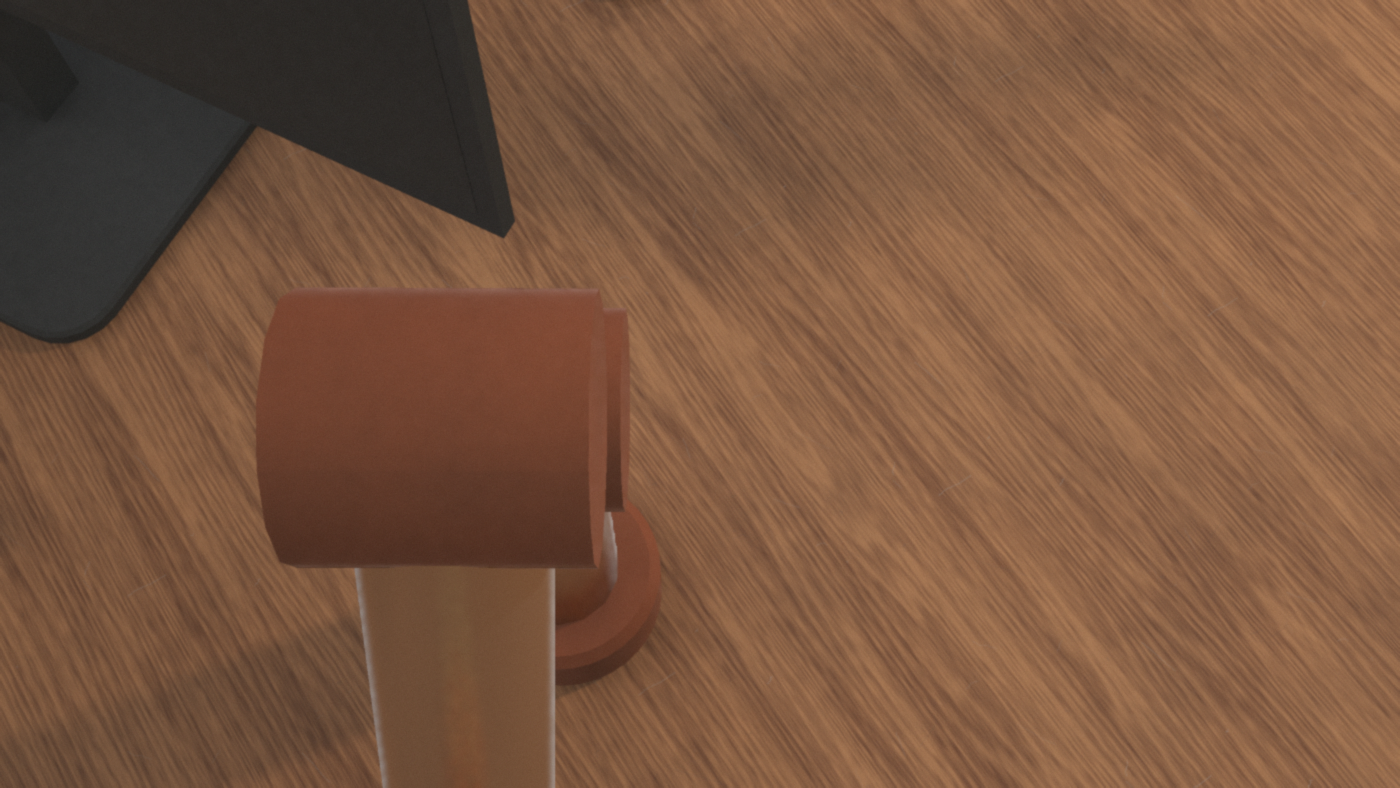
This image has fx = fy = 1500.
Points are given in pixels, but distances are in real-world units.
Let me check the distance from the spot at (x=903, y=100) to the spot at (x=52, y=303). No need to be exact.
0.40 m

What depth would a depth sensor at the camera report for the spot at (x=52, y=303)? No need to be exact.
0.65 m

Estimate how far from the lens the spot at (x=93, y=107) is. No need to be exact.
0.70 m

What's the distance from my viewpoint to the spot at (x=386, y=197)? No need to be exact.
0.69 m

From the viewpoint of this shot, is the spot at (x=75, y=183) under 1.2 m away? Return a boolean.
true

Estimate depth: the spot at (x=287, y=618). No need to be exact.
0.61 m

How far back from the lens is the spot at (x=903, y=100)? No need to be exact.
0.71 m

